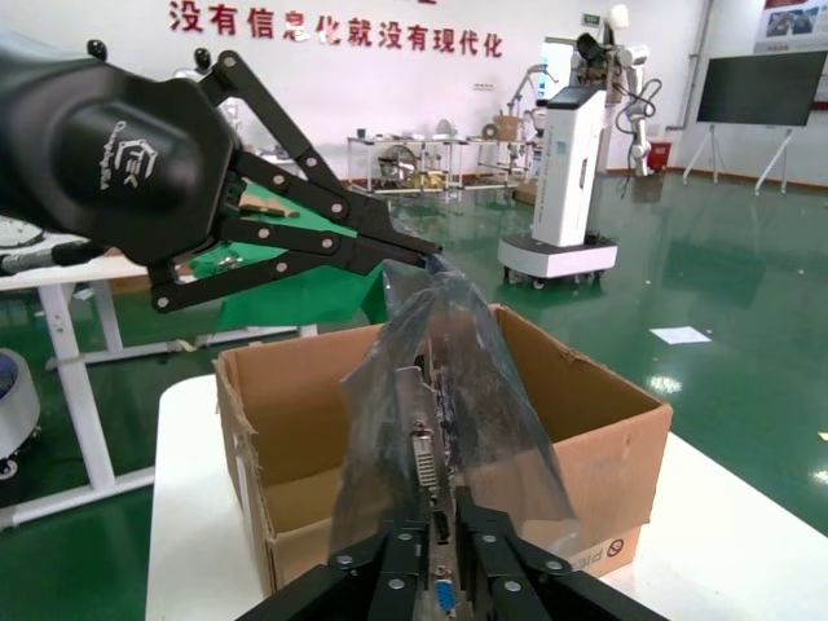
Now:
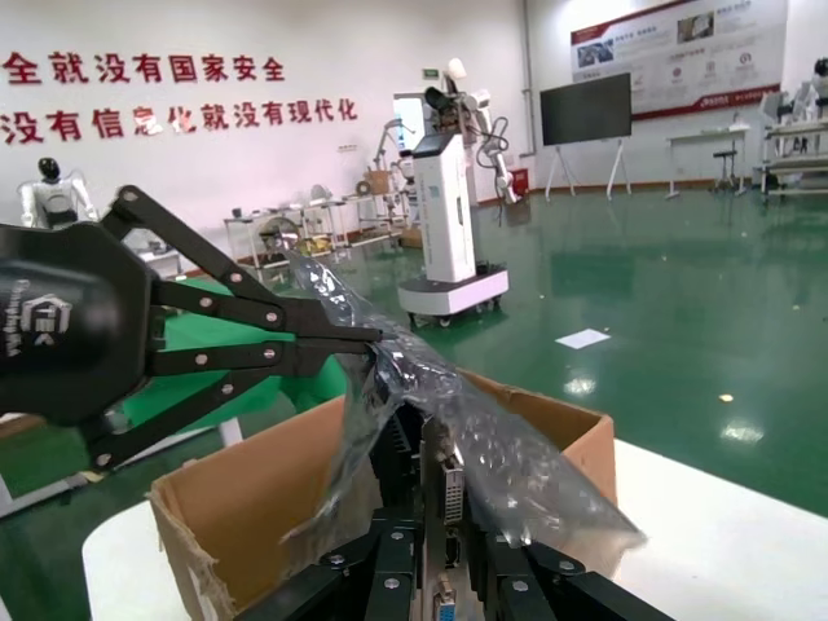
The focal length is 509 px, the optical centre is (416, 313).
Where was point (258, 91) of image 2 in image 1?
[407, 11]
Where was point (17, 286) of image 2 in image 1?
[116, 126]
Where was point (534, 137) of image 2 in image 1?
[689, 110]
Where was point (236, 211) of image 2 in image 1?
[360, 131]
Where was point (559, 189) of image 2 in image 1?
[701, 173]
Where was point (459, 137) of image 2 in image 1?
[603, 94]
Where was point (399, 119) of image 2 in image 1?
[544, 65]
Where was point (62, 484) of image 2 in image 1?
[163, 346]
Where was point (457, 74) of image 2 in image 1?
[618, 22]
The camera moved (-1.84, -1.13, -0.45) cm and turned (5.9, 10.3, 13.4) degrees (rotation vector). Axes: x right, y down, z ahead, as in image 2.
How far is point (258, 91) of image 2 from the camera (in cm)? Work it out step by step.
Match in image 1: (407, 11)
Lens distortion: small
With the camera's turn undone = (407, 11) rotated by (-5.9, -10.3, -13.4) degrees = (255, 90)
Disparity in x = 255 - 258 = -3 px, too small to triangulate
Estimated depth ≈ 529.7 cm
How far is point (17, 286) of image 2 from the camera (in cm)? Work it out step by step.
Match in image 1: (116, 126)
Lens distortion: small
With the camera's turn undone = (116, 126) rotated by (-5.9, -10.3, -13.4) degrees = (-47, 254)
Disparity in x = -47 - 17 = -64 px
Pixels from centre = -47 - 416 = -463 px
Depth = (focal length × move right - pixels from centre × move ahead) / disparity = (509 × (-1.84) - (-463) × (-0.45)) / (-64) = (-936.56 - 208.35) / (-64) = -1144.91 / (-64) = 17.9 cm
